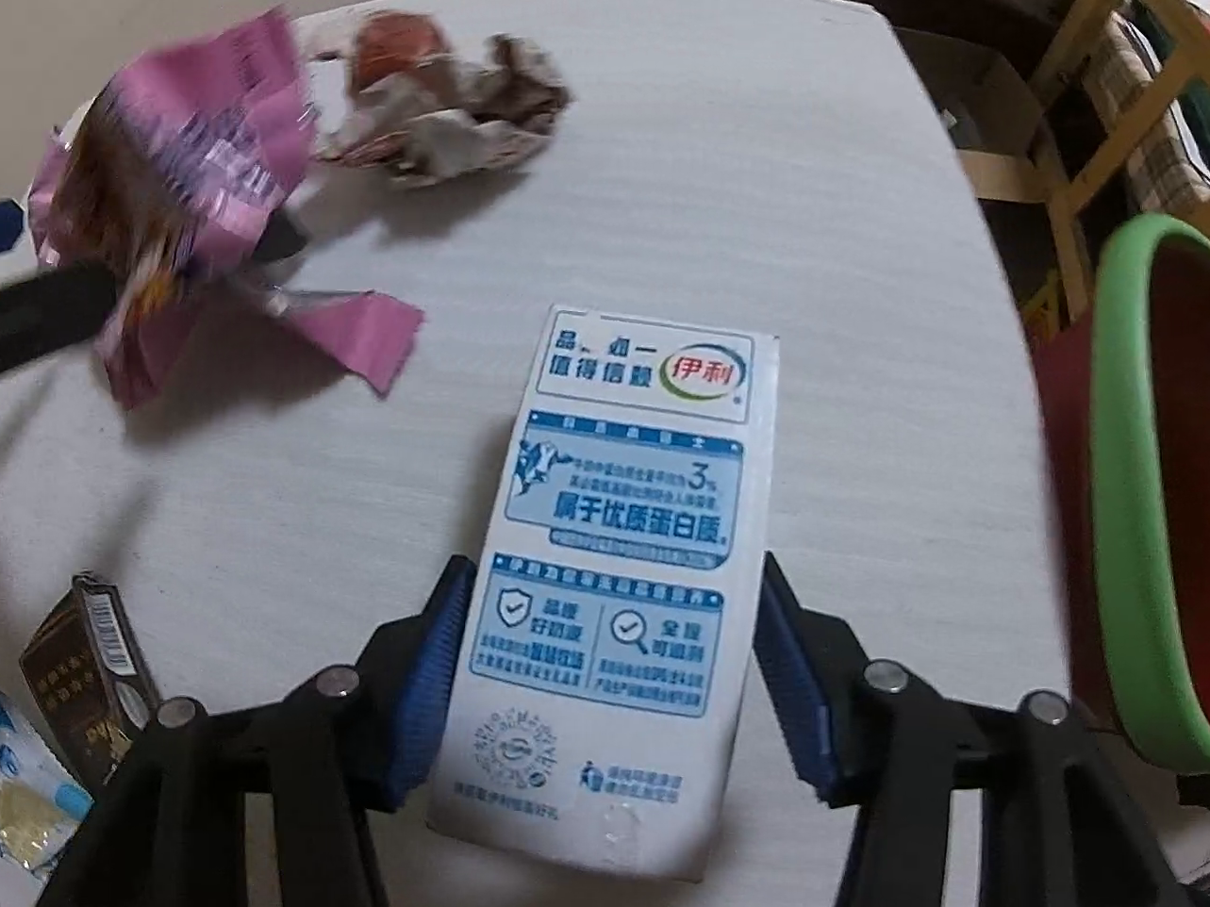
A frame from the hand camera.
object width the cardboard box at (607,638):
2 in
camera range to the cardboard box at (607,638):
4 in
